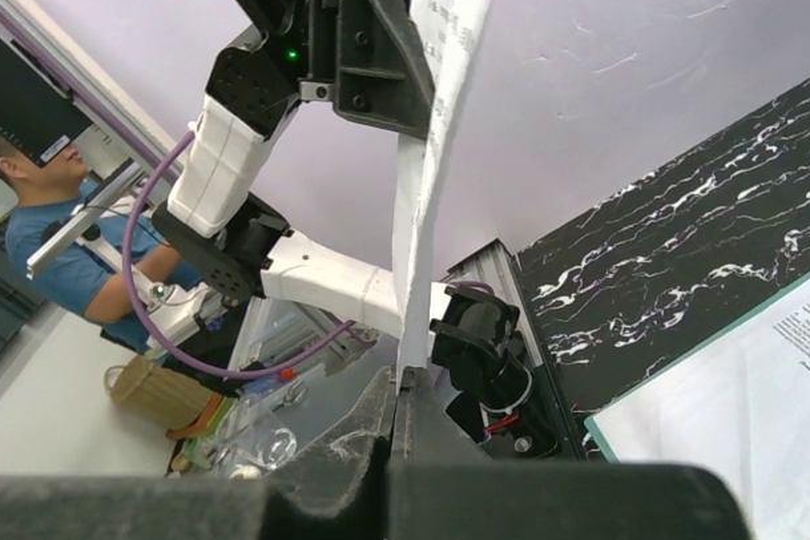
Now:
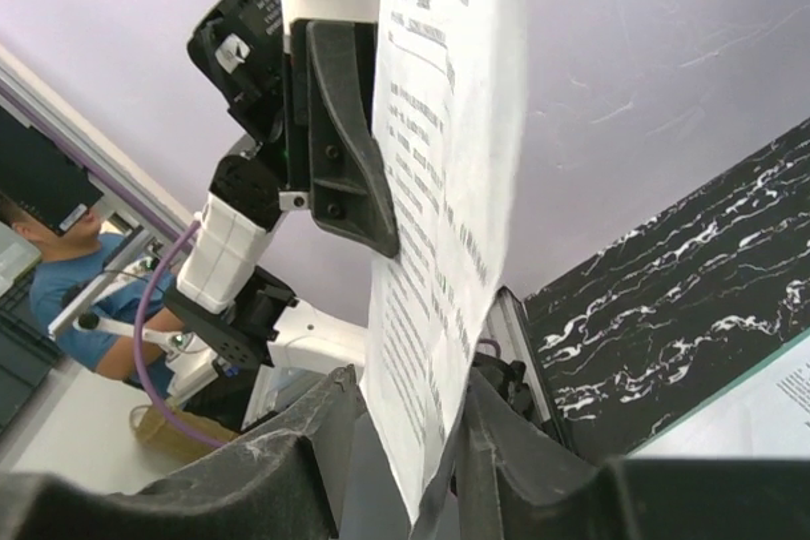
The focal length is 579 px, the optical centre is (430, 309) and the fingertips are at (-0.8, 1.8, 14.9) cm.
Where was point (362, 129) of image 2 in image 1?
[399, 10]
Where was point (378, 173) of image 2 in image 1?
[418, 54]
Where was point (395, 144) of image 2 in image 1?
[438, 20]
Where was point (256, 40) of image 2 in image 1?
out of view
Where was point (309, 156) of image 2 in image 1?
[336, 41]
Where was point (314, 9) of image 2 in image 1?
out of view
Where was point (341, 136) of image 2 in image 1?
[377, 15]
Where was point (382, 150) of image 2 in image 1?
[421, 32]
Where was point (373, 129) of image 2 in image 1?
[411, 10]
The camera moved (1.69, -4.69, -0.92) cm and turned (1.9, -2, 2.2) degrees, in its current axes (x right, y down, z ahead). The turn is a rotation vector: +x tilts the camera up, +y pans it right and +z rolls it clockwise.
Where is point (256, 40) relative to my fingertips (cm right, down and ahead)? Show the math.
Same point in image 1: out of view, so can't triangulate
Depth by eye: about 33.2 cm
Right of the camera: about -10.1 cm
Down from the camera: about -15.6 cm
Offset = (right, down, depth) - fingertips = (-10.1, -15.6, 33.2) - (-0.8, 1.8, 14.9) = (-9.3, -17.4, 18.3) cm
Between the fingers? no
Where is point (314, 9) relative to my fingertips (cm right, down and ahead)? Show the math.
Same point in image 1: out of view, so can't triangulate
Depth by eye: about 28.1 cm
Right of the camera: about -5.7 cm
Down from the camera: about -14.7 cm
Offset = (right, down, depth) - fingertips = (-5.7, -14.7, 28.1) - (-0.8, 1.8, 14.9) = (-4.9, -16.5, 13.2) cm
Between the fingers? no
